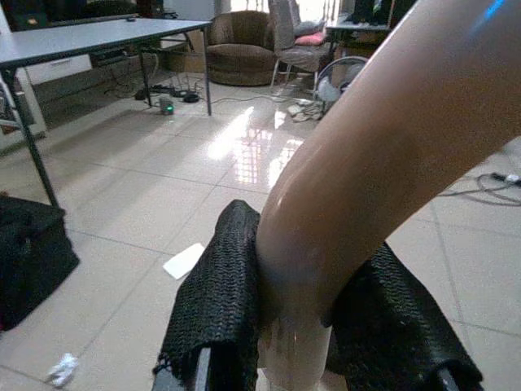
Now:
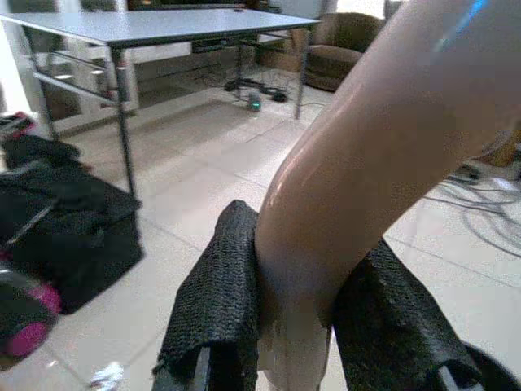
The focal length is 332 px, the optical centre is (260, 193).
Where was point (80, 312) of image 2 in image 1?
[22, 324]
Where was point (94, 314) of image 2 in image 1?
[38, 323]
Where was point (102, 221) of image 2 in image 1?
[28, 231]
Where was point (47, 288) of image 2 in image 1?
out of view
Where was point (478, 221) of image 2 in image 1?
hidden
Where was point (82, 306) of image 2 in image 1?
[23, 319]
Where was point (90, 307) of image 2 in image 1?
[32, 318]
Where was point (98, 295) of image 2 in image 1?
[38, 306]
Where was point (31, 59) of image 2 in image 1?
out of view
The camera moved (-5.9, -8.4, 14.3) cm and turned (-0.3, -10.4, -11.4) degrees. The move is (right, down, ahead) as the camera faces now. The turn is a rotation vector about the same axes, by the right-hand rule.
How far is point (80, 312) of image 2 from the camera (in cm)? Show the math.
Same point in image 1: (22, 324)
Lens distortion: small
Without the rotation = (22, 324) rotated by (0.3, 10.4, 11.4) degrees = (86, 270)
Parallax in y = 270 − 312 = -42 px
Pixels from centre = 270 − 193 = 77 px
Depth = (focal length × move down − pixels from centre × move ahead) ÷ parallax = (332 × (-8.4) − 77 × 14.3) ÷ (-42) = (-2788.8 − 1101.1) ÷ (-42) = -3889.9 ÷ (-42) = 92.6 cm
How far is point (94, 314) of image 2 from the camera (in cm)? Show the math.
Same point in image 1: (38, 323)
Lens distortion: small
Without the rotation = (38, 323) rotated by (0.3, 10.4, 11.4) degrees = (98, 272)
Parallax in y = 272 − 314 = -42 px
Pixels from centre = 272 − 193 = 79 px
Depth = (focal length × move down − pixels from centre × move ahead) ÷ parallax = (332 × (-8.4) − 79 × 14.3) ÷ (-42) = (-2788.8 − 1129.7) ÷ (-42) = -3918.5 ÷ (-42) = 93.3 cm
